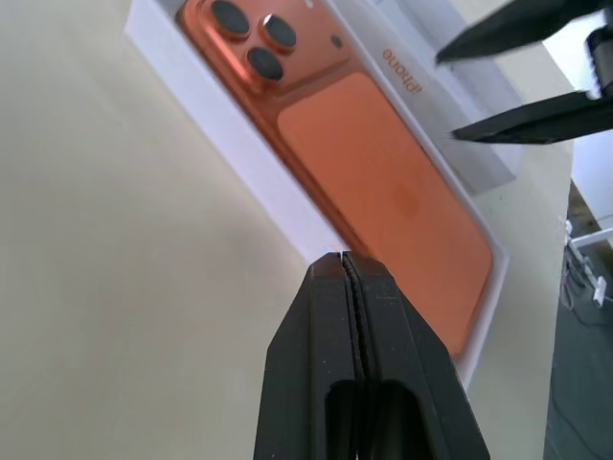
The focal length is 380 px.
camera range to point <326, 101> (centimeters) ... 14.4
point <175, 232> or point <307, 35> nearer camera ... point <175, 232>
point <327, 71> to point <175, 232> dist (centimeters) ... 8.6
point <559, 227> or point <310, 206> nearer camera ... point <310, 206>
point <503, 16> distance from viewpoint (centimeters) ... 15.9
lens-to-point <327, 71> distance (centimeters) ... 15.0
